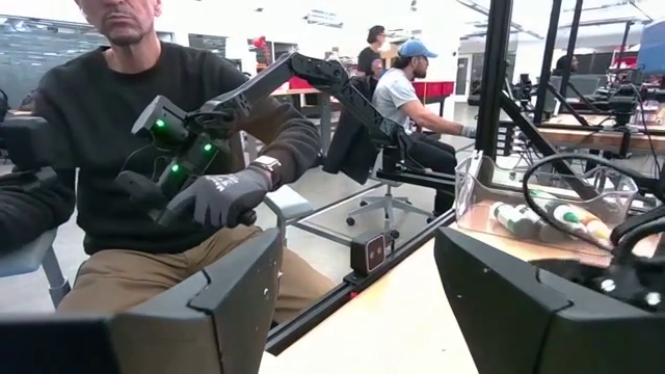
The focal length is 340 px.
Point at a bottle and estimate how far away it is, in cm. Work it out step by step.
Pixel: (511, 218)
Edges: (494, 205), (532, 236)
Apparent size = sqrt((532 - 494)^2 + (236 - 205)^2) = 49 px
Physical size: about 8.0 cm
Distance = focal length * physical size / apparent size = 340 * 8.0 / 49 = 55.5 cm
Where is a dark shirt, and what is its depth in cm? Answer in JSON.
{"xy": [94, 99], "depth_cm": 59.9}
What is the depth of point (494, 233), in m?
0.585
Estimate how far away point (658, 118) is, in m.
1.686
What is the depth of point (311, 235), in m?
2.386
